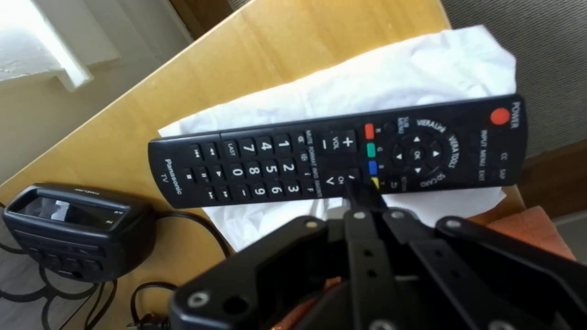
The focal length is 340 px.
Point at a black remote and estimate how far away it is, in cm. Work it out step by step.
Location: (341, 157)
Opposite edges: (156, 183), (527, 137)
Apparent span = √((527 - 156)² + (183 - 137)²) = 374 px
Physical span ≈ 21.4 cm
Distance = focal length · physical span / apparent span = 340 · 21.4 / 374 = 19.5 cm
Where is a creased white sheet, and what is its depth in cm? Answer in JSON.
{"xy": [376, 87], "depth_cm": 18.6}
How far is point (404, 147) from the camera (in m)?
0.178
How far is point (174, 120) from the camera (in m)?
0.224
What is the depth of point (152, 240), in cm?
25.9
